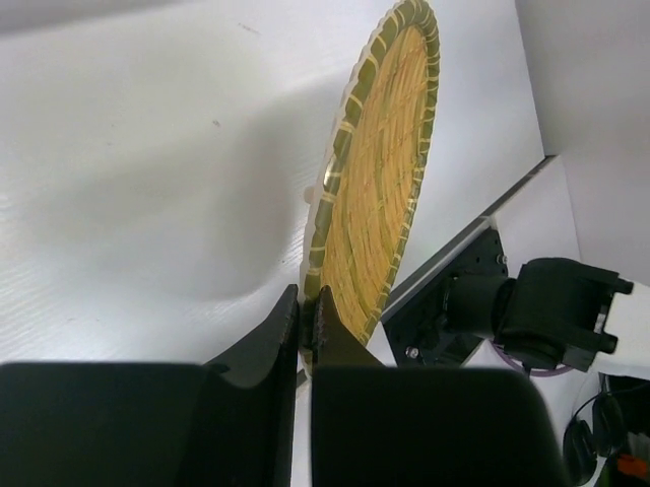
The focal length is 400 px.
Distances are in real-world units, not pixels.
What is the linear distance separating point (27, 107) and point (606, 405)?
2.841 feet

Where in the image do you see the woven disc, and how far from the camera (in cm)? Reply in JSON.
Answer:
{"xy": [381, 172], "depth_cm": 20.7}

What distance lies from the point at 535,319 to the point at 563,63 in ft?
1.192

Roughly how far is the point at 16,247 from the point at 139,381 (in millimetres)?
226

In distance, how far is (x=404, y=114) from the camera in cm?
21.0

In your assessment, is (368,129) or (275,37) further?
(275,37)

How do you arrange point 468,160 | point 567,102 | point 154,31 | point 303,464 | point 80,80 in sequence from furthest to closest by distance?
point 567,102 > point 468,160 > point 154,31 > point 80,80 > point 303,464

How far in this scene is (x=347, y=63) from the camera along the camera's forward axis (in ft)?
1.069

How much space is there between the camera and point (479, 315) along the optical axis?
370 mm

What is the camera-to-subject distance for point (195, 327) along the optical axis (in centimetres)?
26.5

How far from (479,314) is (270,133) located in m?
0.247

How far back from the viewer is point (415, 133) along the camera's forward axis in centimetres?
23.5

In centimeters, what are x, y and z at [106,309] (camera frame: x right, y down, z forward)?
(-12.9, 3.7, 23.3)

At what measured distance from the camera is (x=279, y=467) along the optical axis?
7.5 cm

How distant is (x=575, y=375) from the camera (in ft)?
2.078

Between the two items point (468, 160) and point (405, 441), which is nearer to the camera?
point (405, 441)

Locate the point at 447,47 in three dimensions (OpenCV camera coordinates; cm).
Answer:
(12.4, -20.3, 40.2)

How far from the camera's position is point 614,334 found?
28.2cm
